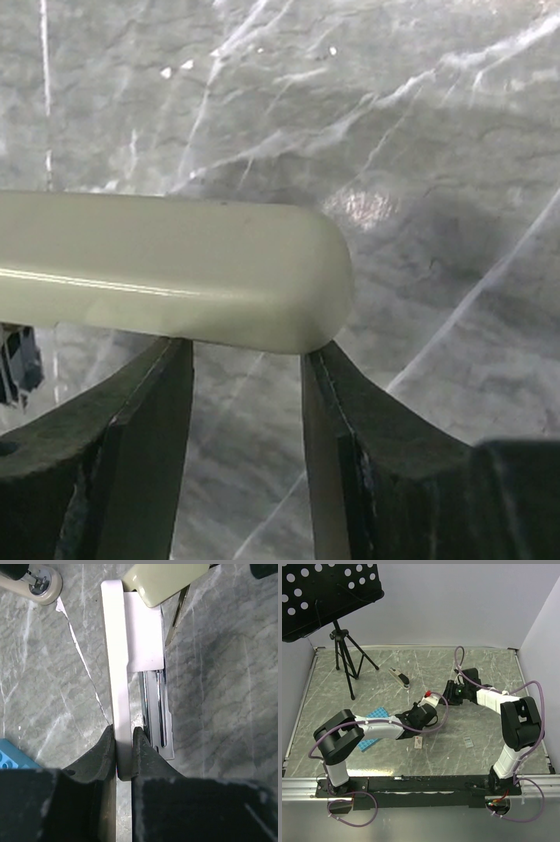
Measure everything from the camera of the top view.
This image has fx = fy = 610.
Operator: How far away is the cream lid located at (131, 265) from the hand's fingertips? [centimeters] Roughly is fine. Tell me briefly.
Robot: roughly 4 centimetres
